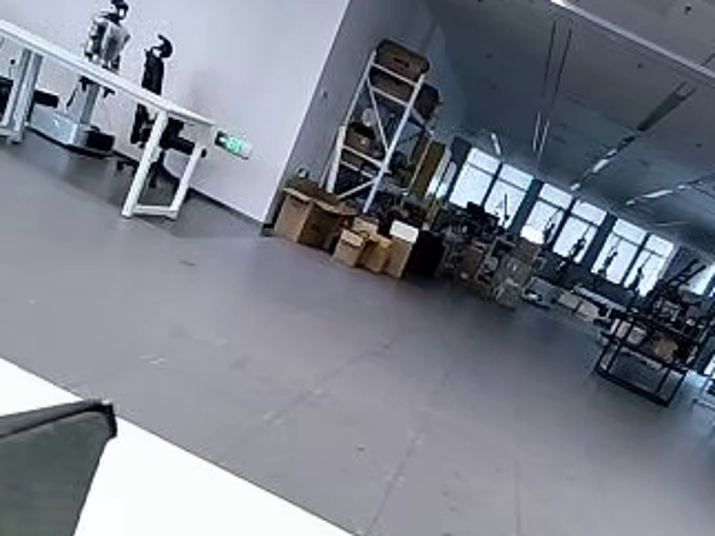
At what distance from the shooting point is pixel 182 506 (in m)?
0.396

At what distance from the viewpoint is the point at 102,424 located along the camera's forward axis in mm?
96

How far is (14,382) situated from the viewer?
46.9 cm

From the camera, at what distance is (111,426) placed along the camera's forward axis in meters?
0.099
